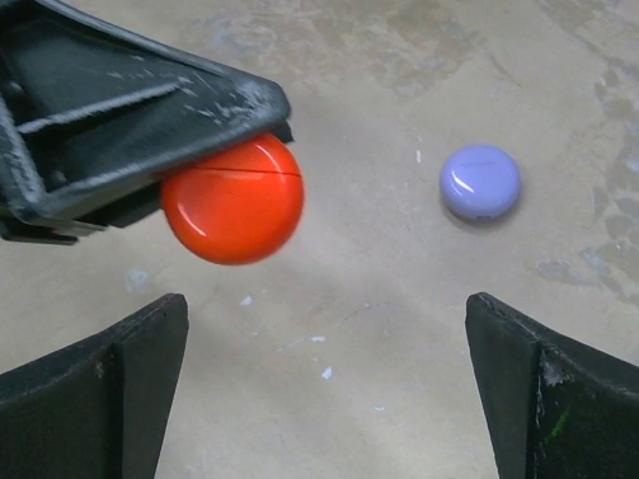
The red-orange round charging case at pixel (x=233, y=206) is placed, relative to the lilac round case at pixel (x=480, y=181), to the left in this shot.
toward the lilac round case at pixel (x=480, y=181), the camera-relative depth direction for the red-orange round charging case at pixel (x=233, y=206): farther
